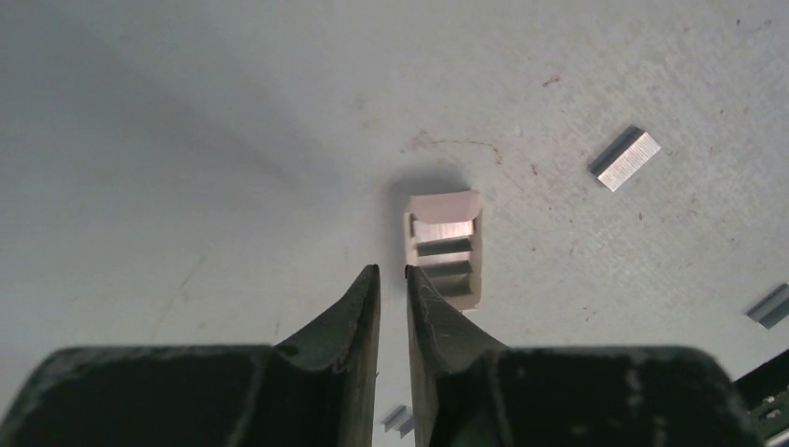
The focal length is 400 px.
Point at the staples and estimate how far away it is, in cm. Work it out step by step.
Position in the image: (624, 158)
Edges: (611, 144), (636, 171)
Size in pixels = √((636 − 611)² + (171 − 144)²) = 37 px
True size ≈ 1.6 cm
Distance = focal length × true size / size in pixels = 400 × 1.6 / 37 = 17.3 cm
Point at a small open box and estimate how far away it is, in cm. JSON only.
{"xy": [445, 247], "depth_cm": 18.8}
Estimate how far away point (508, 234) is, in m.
0.191
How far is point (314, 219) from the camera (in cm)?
18.0
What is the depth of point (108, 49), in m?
0.142
